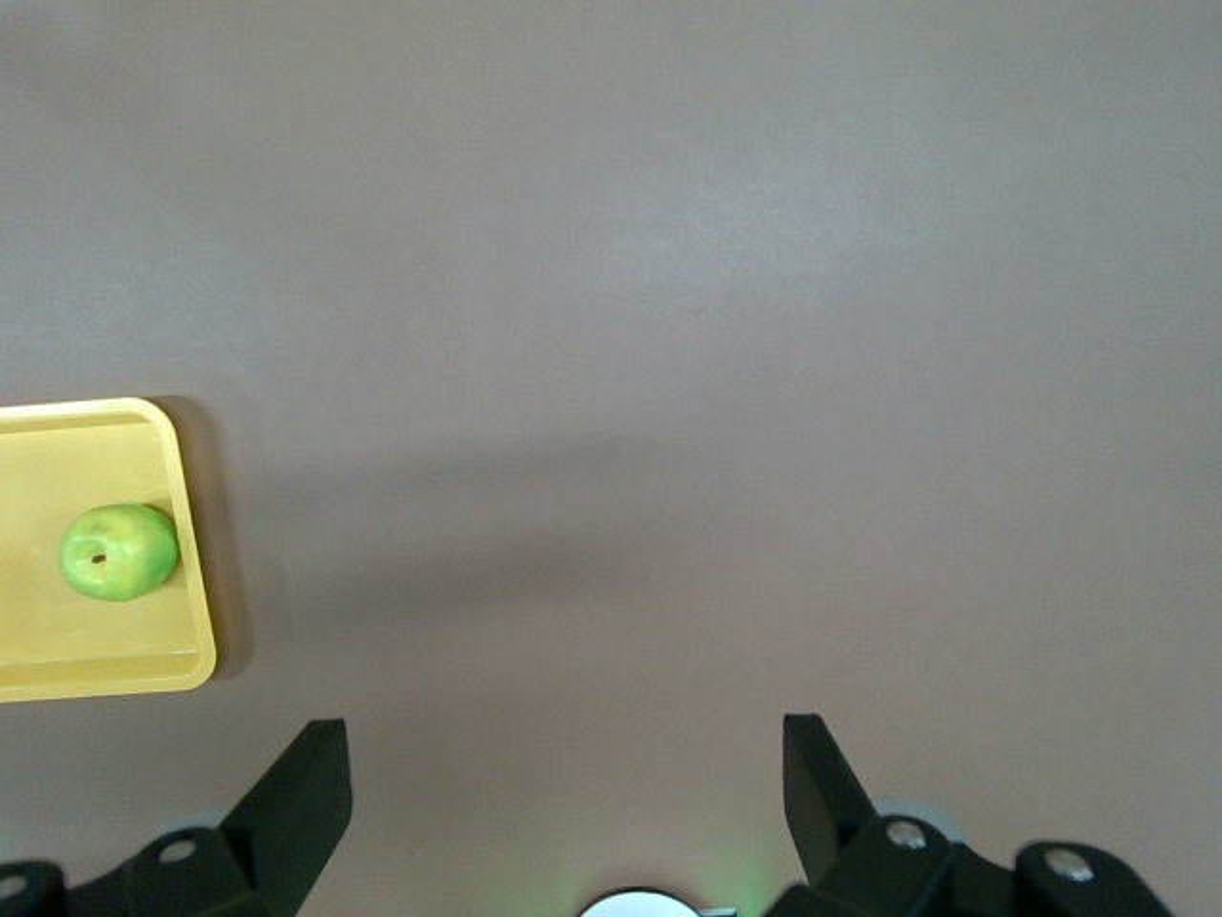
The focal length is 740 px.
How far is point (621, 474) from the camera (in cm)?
63.7
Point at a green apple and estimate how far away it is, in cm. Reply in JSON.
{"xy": [121, 549], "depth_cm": 59.3}
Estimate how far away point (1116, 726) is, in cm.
66.4
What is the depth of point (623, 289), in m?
0.608
